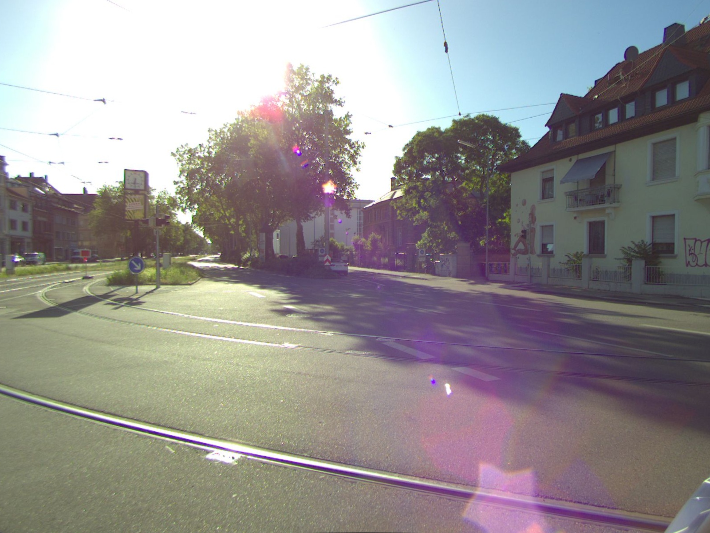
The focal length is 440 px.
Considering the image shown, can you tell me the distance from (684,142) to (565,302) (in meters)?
10.4

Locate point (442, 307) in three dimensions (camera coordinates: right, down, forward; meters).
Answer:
(2.52, 1.12, 12.67)

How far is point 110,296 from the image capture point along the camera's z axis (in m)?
14.9

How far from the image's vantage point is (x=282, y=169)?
39.9 m

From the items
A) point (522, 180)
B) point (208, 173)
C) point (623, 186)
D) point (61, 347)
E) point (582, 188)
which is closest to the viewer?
point (61, 347)

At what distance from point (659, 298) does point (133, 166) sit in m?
23.3

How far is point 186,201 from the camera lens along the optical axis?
69.7 m

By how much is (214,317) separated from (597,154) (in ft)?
71.2

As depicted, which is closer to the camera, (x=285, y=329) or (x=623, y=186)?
(x=285, y=329)

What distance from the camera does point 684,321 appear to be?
10.2 metres

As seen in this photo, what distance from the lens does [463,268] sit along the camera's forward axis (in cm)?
3244

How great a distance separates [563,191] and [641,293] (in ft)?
32.3

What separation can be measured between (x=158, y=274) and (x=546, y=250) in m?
22.6

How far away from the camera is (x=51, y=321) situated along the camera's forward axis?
919 cm

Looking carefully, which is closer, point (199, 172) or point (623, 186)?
point (623, 186)

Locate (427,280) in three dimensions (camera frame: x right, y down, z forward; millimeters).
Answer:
(4597, 845, 27760)

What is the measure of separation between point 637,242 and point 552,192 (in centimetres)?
764

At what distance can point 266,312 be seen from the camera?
11.0 metres

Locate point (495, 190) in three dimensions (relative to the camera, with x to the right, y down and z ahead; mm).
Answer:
(10822, -5659, 33631)

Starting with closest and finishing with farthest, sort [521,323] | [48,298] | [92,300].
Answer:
1. [521,323]
2. [92,300]
3. [48,298]

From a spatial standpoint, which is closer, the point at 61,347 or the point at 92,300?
the point at 61,347

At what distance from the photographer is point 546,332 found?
8391mm

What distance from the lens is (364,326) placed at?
8.93 metres
